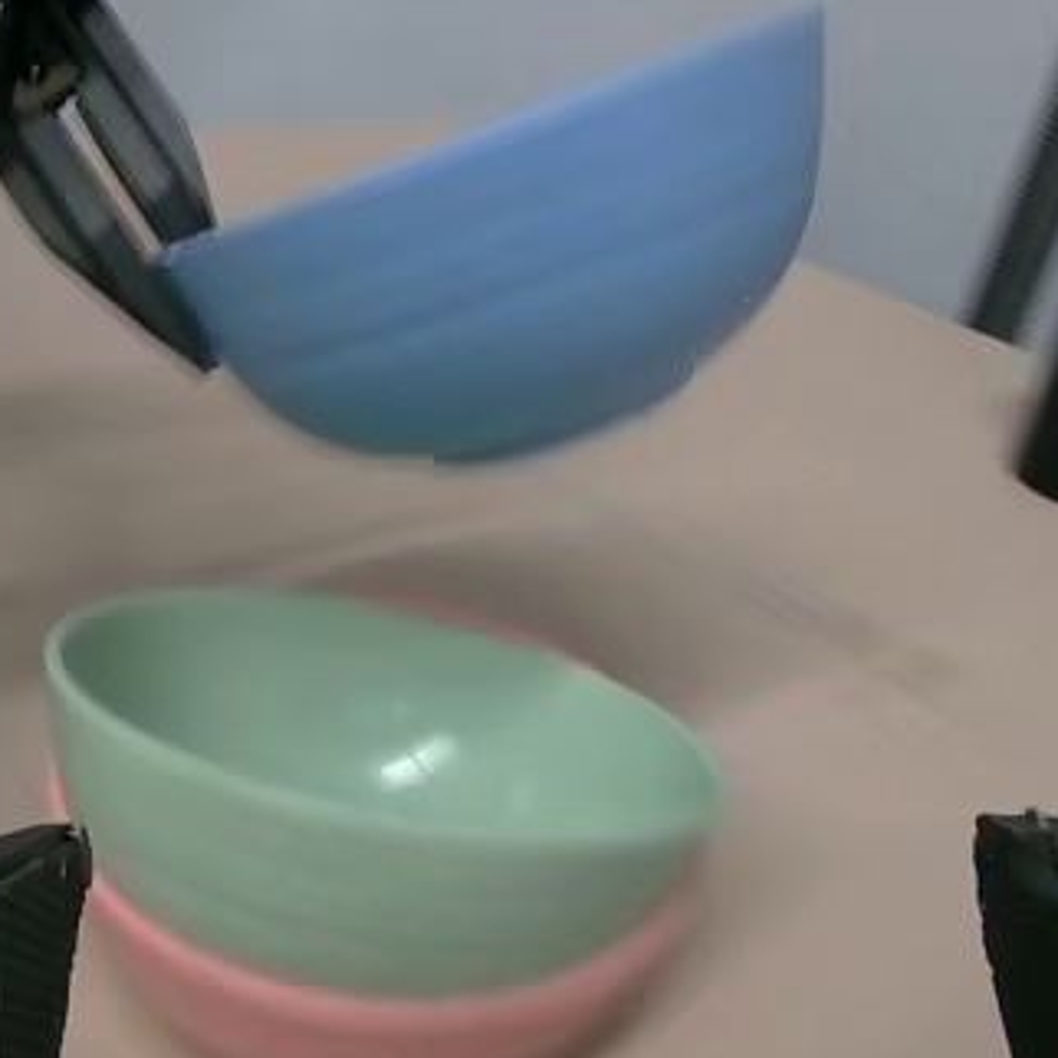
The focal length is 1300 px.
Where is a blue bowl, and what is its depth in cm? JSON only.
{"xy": [517, 287], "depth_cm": 24.7}
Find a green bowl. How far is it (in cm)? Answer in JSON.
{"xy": [481, 754], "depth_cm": 31.3}
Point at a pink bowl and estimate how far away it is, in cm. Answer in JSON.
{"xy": [320, 1043], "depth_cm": 22.4}
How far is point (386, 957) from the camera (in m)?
0.21
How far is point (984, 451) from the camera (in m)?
0.60
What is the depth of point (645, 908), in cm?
23.6
